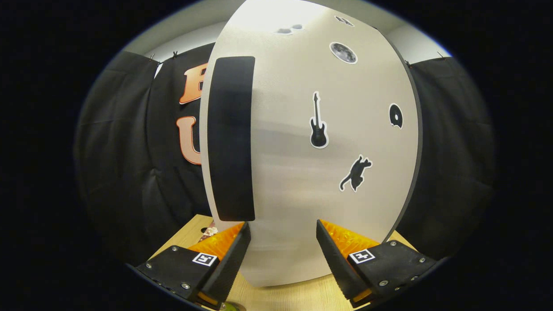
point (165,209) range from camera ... 643 millimeters
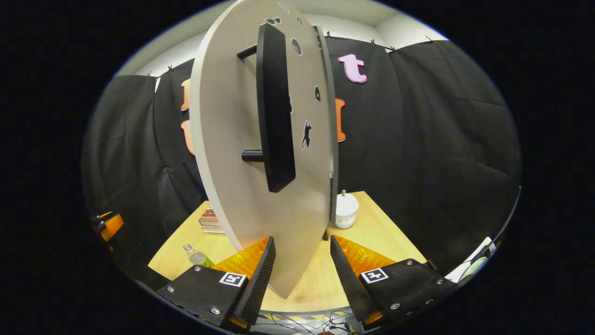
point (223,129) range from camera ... 92 millimeters
